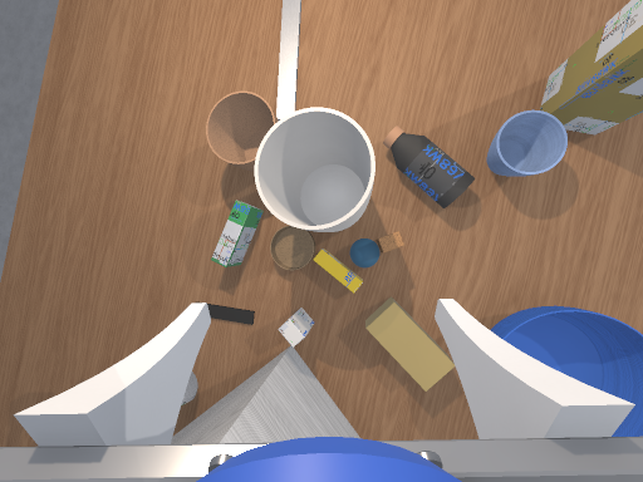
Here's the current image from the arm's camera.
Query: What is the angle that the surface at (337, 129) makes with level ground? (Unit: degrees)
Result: About 89 deg
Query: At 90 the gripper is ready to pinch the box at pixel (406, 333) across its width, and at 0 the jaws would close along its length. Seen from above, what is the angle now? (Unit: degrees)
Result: About 47 deg
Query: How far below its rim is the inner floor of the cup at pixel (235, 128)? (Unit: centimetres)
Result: About 8.8 centimetres
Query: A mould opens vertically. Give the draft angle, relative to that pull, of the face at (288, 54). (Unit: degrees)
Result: About 90 deg
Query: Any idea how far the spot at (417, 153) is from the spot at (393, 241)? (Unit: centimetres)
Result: About 12.0 centimetres
